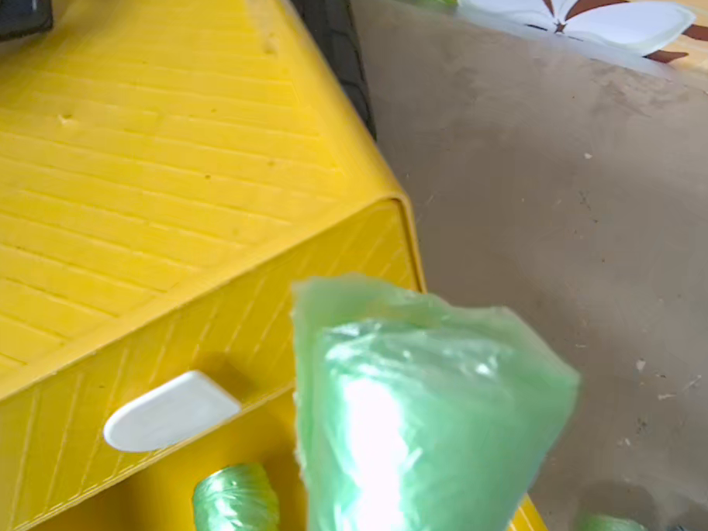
closer to camera (the spot at (x=579, y=158) vs the spot at (x=73, y=12)) - The spot at (x=73, y=12).
the spot at (x=567, y=383) camera range - 71 mm.
the spot at (x=142, y=187) z distance from camera - 176 mm.
camera depth of the spot at (x=182, y=160) - 178 mm.
the spot at (x=515, y=153) depth value - 425 mm.
